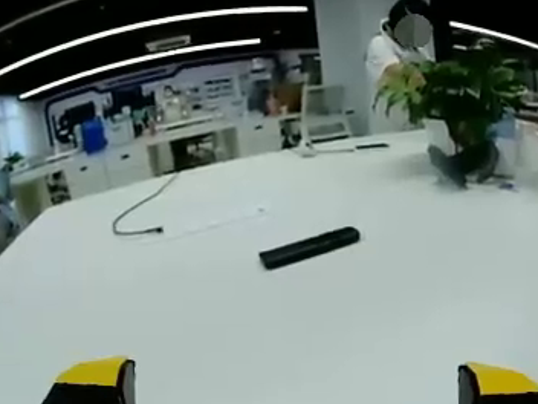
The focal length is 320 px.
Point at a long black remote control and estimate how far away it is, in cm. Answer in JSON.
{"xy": [303, 250], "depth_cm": 45.0}
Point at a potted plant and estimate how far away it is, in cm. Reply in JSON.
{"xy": [459, 97], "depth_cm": 67.2}
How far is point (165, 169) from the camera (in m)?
3.163
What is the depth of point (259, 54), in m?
4.464
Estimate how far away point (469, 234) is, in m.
0.441
